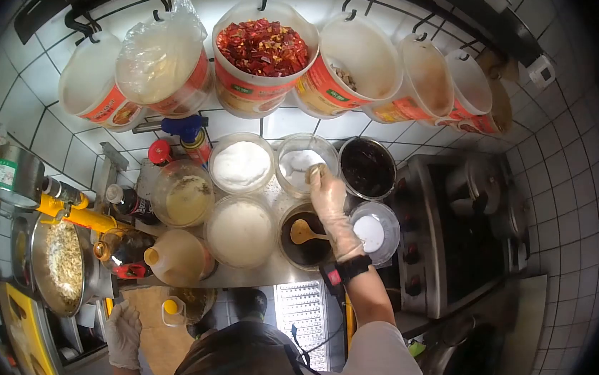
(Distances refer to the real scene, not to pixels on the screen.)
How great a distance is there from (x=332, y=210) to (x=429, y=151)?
0.628m

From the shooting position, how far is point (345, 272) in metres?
0.397

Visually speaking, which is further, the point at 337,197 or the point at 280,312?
the point at 280,312

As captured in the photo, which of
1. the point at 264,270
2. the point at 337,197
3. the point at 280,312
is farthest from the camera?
the point at 280,312

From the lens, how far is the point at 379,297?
1.145 ft

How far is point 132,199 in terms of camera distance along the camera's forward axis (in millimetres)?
398

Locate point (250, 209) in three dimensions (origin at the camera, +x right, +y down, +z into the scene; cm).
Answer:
(-12.5, 5.8, 55.7)

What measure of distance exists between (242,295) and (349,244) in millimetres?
1051

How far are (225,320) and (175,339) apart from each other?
37.4cm

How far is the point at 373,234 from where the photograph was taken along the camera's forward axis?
65.0 cm

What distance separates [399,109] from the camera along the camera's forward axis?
11.91 inches

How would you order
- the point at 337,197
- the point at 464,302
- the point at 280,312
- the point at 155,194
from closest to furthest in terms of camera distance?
the point at 337,197 < the point at 155,194 < the point at 464,302 < the point at 280,312

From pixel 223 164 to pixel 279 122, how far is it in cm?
21.4

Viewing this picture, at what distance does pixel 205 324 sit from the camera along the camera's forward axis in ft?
3.664

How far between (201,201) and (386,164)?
1.873ft

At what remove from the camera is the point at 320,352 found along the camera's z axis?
1157 millimetres

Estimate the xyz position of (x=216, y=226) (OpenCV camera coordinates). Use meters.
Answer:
(-0.209, 0.098, 0.523)

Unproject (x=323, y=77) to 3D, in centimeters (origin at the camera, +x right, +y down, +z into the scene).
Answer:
(3.0, -13.2, 23.9)

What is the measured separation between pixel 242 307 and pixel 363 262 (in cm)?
106.7

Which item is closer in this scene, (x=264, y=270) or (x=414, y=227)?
(x=414, y=227)

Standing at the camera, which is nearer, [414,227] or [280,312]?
[414,227]

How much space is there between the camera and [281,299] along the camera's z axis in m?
1.241

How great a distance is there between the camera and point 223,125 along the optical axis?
616 millimetres
